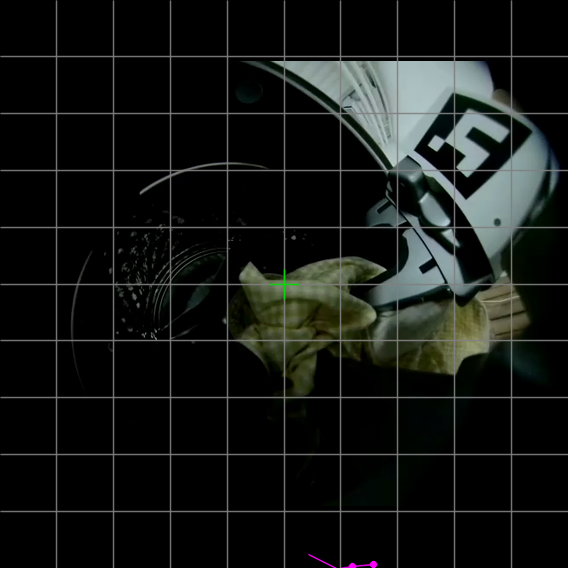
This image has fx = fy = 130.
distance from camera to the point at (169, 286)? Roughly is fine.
12 inches
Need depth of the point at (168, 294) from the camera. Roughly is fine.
12 inches
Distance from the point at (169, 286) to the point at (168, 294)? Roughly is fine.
1 inch
